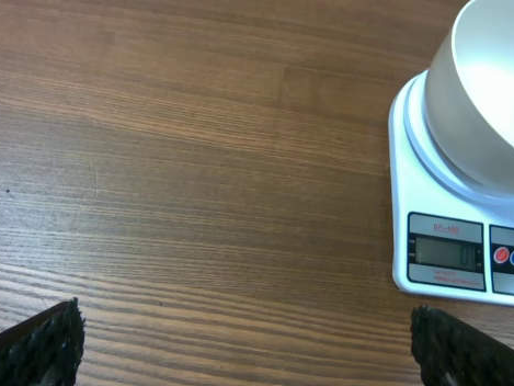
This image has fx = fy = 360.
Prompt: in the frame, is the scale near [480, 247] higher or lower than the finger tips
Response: higher

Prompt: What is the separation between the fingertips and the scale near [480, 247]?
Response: 0.262 metres

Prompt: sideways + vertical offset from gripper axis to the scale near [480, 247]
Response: right: 0.181 metres and down: 0.089 metres

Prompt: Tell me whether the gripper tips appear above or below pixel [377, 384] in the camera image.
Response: above

